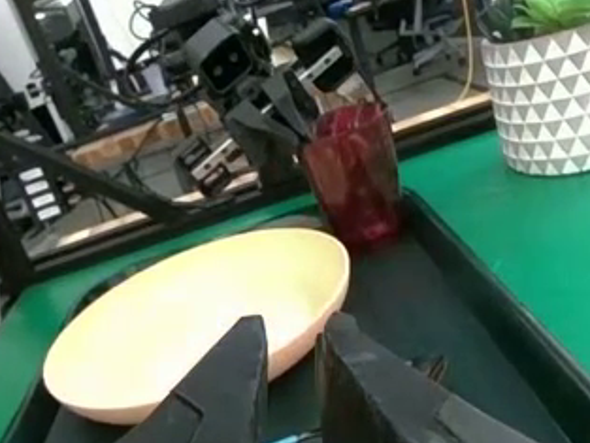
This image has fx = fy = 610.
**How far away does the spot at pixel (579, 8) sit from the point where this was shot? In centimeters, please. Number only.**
57.3

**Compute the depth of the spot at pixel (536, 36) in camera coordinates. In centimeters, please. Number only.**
59.9

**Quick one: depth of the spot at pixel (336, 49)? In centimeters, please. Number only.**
56.0

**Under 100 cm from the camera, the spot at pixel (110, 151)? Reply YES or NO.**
NO.

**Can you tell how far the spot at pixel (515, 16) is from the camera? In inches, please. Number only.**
24.0

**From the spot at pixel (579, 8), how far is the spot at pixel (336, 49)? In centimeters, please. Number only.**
21.8

